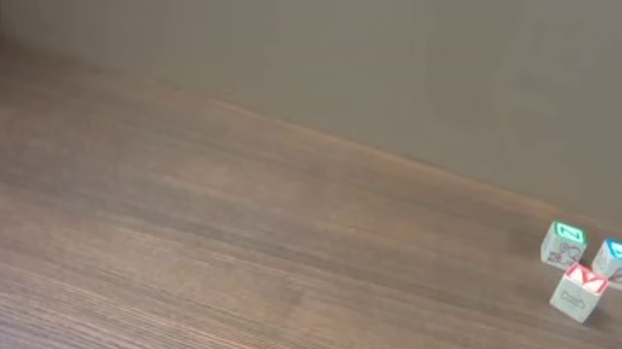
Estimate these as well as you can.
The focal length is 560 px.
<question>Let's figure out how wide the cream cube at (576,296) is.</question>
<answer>The cream cube at (576,296): about 32 millimetres.</answer>
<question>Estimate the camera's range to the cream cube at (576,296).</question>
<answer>Maybe 436 millimetres.</answer>
